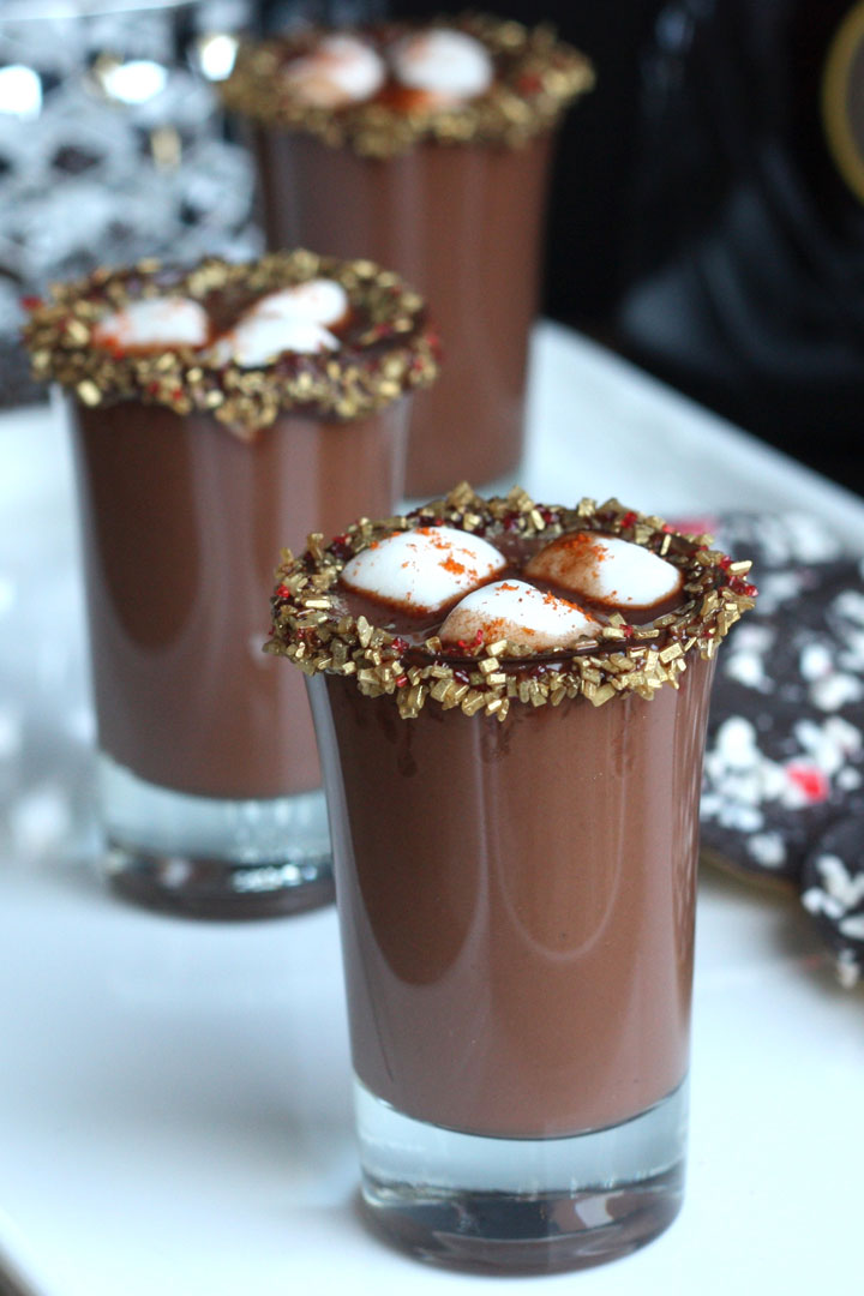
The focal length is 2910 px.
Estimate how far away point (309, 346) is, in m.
0.351
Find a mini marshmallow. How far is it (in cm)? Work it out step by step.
Position in the image: (424, 567)
Edge pixels: (342, 577), (504, 557)
Apparent span = sqrt((504 - 342)**2 + (577 - 557)**2) = 163 px
Physical span ~ 1.7 cm
Distance = focal length * physical span / apparent span = 2910 * 1.7 / 163 = 30.3 cm
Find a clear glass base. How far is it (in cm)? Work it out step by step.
Position in the image: (521, 1189)
Edge pixels: (363, 1189), (682, 1187)
Apparent span = sqrt((682 - 363)**2 + (1189 - 1187)**2) = 319 px
Physical span ~ 3.3 cm
Distance = focal length * physical span / apparent span = 2910 * 3.3 / 319 = 30.1 cm
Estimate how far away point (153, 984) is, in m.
0.355
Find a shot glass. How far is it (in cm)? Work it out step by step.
Position in the image: (516, 873)
Edge pixels: (509, 497), (528, 1267)
Apparent span = sqrt((528 - 509)**2 + (1267 - 497)**2) = 770 px
Physical span ~ 7.8 cm
Distance = focal length * physical span / apparent span = 2910 * 7.8 / 770 = 29.5 cm
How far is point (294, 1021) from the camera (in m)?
0.346
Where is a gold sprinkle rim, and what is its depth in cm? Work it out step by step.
Position in the image: (507, 661)
Edge pixels: (274, 622), (751, 603)
Apparent span = sqrt((751 - 274)**2 + (622 - 603)**2) = 477 px
Physical span ~ 4.7 cm
Distance = focal length * physical span / apparent span = 2910 * 4.7 / 477 = 28.7 cm
